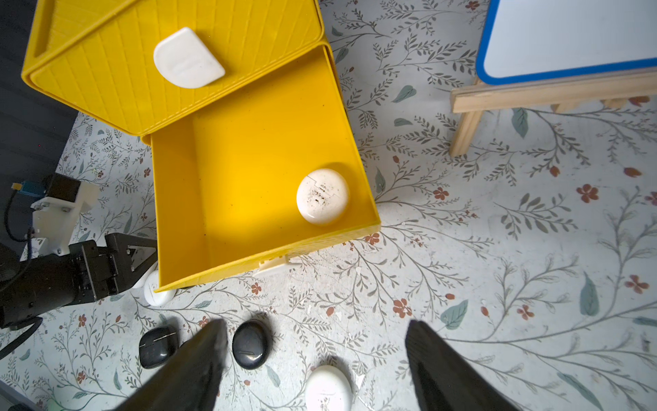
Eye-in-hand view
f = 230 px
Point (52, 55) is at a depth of 13.5 centimeters.
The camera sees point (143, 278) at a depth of 33.5 centimeters.
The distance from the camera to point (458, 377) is 6.4 centimeters.
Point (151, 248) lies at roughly 32.3 centimeters from the camera.
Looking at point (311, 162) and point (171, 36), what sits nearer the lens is point (171, 36).
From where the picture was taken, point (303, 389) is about 26.0 centimeters away.
